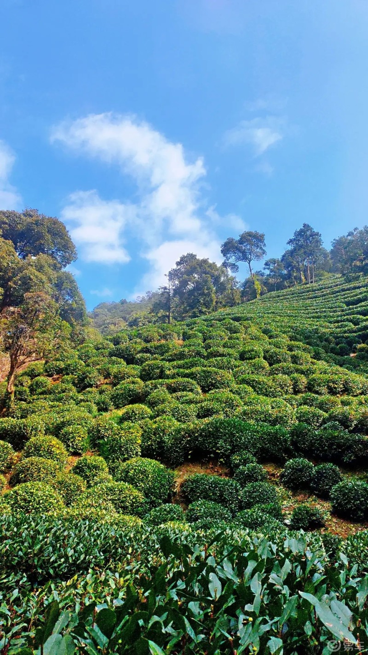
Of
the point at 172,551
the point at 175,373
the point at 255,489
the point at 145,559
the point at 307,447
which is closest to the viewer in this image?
the point at 172,551

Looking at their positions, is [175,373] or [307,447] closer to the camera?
[307,447]

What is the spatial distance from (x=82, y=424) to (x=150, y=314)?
3798 centimetres

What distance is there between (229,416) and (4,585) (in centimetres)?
703

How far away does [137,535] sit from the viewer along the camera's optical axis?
13.6ft

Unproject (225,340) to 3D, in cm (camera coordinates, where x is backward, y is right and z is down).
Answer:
(-1772, 235, 75)

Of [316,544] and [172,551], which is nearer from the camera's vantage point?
[172,551]

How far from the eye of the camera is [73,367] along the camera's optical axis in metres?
15.2

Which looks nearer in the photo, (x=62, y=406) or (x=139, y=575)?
(x=139, y=575)

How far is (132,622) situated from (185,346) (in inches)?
617

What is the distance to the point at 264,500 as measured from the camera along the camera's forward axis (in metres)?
6.37

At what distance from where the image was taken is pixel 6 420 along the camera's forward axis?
9.57 metres

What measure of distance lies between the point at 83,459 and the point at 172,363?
7.19 m

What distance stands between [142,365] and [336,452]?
929 centimetres

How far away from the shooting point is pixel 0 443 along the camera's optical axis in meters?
8.21

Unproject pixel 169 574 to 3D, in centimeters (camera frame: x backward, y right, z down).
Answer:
(-245, -11, 194)

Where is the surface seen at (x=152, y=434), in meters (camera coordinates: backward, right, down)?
(-8.80, -0.91, 3.03)

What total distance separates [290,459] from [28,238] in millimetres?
38853

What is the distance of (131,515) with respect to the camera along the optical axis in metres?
6.04

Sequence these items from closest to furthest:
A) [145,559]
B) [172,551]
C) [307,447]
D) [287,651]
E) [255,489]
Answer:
[287,651], [172,551], [145,559], [255,489], [307,447]

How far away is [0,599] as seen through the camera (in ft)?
9.09

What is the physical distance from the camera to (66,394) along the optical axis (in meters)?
12.4

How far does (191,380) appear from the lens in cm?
1231
